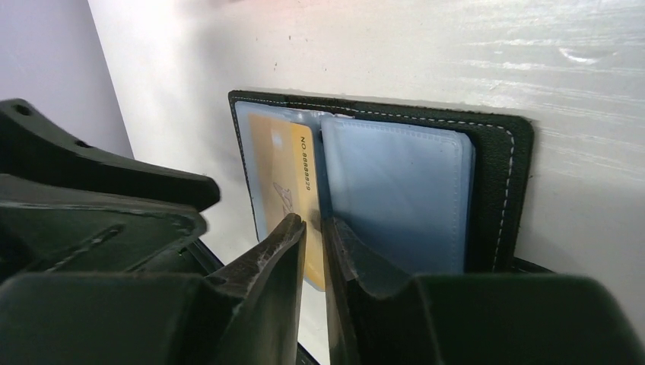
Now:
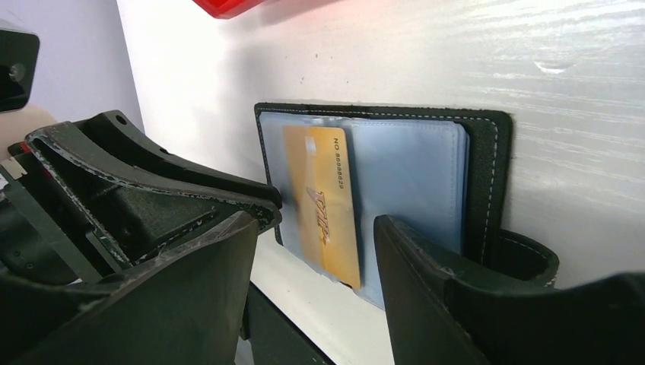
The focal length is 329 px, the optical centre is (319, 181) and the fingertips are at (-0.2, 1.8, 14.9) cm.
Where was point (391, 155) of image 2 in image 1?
[378, 164]
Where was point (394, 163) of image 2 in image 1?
[382, 174]
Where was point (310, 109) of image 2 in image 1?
[289, 101]
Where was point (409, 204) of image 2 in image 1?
[398, 222]
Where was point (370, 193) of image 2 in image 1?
[350, 202]
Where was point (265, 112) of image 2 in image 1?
[241, 102]
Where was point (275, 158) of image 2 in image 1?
[247, 150]
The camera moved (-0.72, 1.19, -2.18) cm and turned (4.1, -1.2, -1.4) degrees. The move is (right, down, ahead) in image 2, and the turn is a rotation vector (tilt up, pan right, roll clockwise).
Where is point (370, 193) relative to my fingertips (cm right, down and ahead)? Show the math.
In image 1: (350, 202)
Lens distortion: small
Without the rotation = (350, 202) rotated by (-4.1, 1.2, 1.4) degrees = (356, 227)
Disparity in y = 227 - 193 = 34 px
Pixels from centre = 227 - 181 = 46 px
Depth = (focal length * move down - pixels from centre * move ahead) / disparity = (329 * 1.19 - 46 * (-2.18)) / 34 = (391.51 - (-100.28)) / 34 = 491.79 / 34 = 14.5 cm
Right of the camera = (x - centre x) * depth / focal length = (370 - 319) * 14.5 / 329 = 2.2 cm
Down from the camera = (y - centre y) * depth / focal length = (193 - 181) * 14.5 / 329 = 0.5 cm
From the fingertips = (right, down, depth) - fingertips = (2.2, 0.5, 14.5) - (-0.2, 1.8, 14.9) = (2.4, -1.3, -0.4) cm
Between the fingers? maybe
